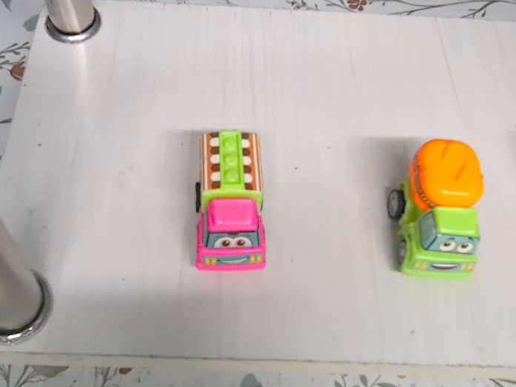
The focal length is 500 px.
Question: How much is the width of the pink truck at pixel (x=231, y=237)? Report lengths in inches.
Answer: 1.0 in

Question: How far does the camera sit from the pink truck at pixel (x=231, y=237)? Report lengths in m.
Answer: 0.200 m

